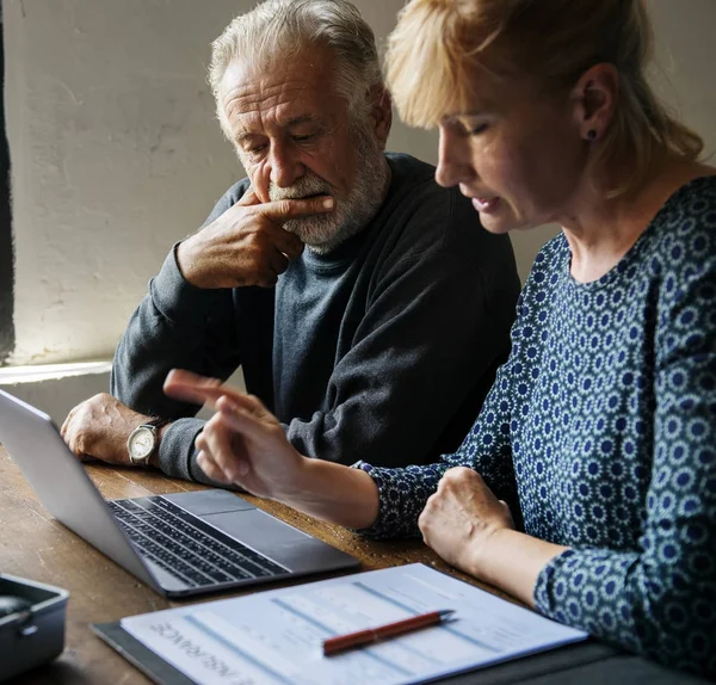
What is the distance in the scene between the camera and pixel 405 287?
1606 millimetres

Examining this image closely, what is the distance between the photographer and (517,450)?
1276mm

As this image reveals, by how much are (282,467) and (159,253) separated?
4.89ft

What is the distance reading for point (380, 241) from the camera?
174cm

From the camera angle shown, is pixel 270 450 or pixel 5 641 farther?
pixel 270 450

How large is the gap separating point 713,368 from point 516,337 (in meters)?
0.42

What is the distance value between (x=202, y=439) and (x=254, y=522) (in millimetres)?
190

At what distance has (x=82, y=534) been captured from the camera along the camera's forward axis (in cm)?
119

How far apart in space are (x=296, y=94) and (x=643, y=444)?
94 cm

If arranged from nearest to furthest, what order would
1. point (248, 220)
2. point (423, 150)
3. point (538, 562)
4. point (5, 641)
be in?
point (5, 641), point (538, 562), point (248, 220), point (423, 150)

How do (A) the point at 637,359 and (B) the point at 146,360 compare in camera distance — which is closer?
(A) the point at 637,359

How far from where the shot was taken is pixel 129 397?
6.29 feet

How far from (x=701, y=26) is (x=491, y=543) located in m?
2.26

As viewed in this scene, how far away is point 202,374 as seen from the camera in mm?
2031

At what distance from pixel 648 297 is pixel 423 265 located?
0.60m

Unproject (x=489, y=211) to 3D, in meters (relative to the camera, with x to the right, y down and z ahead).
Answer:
(0.15, -0.15, 1.17)

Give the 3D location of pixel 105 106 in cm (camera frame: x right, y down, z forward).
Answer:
(-61, -57, 243)

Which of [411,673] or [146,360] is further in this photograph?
[146,360]

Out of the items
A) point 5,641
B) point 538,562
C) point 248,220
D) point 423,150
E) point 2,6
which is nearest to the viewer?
point 5,641

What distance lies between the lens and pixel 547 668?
0.85m

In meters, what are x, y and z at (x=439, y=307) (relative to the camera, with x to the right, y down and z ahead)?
(0.13, -0.06, 1.57)

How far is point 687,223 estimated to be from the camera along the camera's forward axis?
1.02 m

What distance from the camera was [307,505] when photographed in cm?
126
